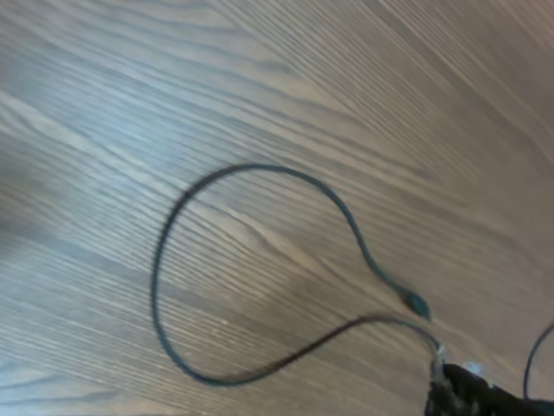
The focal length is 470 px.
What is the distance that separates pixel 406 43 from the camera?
0.435 metres

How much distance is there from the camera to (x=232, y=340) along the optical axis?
1.269ft

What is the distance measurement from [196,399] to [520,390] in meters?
0.449

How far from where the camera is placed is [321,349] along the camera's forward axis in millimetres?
440

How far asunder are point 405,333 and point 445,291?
0.064 metres

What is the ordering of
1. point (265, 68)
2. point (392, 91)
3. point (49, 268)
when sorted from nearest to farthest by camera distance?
point (49, 268), point (265, 68), point (392, 91)

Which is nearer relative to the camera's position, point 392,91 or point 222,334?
point 222,334

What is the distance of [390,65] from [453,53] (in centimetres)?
7.9

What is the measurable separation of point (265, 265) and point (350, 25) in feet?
0.689

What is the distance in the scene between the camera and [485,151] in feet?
1.691

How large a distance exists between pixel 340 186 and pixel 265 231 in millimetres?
81

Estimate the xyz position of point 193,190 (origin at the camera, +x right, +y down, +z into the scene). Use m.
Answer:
(-0.063, -0.013, 0.347)

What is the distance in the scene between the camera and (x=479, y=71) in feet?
1.610

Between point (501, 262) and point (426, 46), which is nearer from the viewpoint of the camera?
point (426, 46)

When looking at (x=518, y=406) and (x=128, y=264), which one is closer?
(x=518, y=406)

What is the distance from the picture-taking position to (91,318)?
1.047 feet

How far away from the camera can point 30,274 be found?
11.52 inches

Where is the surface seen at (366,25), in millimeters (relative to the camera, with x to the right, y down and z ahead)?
(73, -153, 408)

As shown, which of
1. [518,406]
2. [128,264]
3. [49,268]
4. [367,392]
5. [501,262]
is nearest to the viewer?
[518,406]

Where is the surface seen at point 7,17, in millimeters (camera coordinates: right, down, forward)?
(-163, -116, 264)

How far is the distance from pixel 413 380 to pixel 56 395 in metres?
0.365

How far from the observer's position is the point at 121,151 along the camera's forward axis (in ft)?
1.027

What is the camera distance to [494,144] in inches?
20.49
